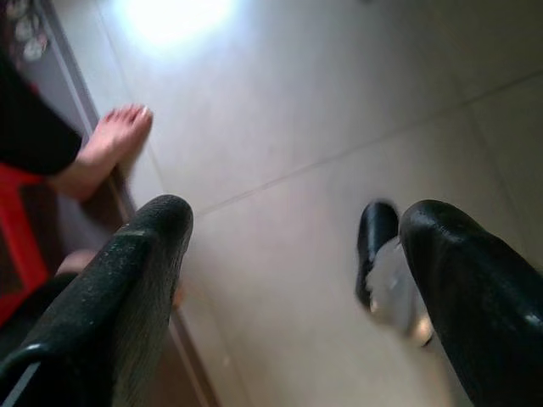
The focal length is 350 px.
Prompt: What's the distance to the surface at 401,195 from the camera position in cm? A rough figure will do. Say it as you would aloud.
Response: sixty-four centimetres

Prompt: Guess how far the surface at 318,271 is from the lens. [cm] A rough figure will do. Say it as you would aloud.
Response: sixty-seven centimetres

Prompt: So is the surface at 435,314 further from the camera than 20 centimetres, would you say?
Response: nope

